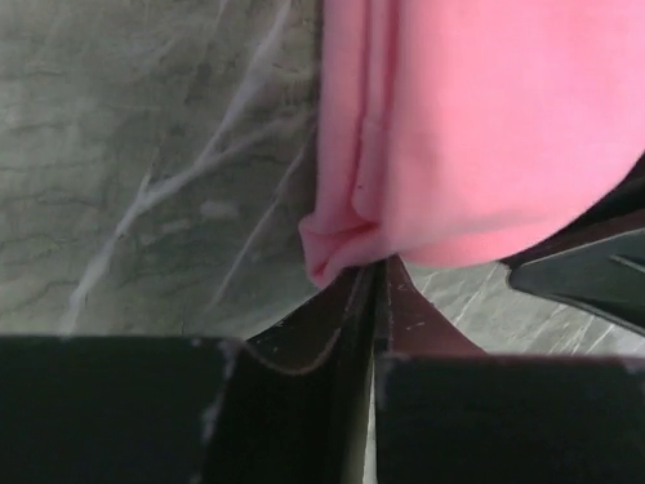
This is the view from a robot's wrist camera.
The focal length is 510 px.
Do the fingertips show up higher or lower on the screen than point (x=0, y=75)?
lower
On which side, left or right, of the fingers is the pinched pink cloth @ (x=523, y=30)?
right
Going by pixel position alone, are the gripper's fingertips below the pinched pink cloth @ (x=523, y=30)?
yes
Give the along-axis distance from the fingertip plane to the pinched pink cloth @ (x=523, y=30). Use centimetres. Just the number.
1.9
